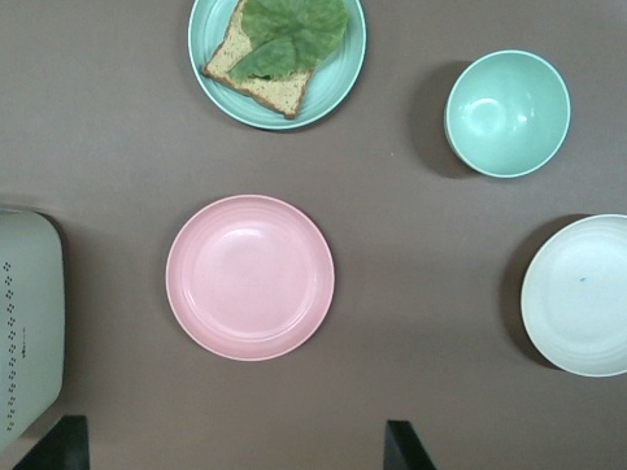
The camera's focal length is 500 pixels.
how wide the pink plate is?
approximately 20.4 centimetres

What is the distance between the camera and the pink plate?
approximately 61.4 centimetres

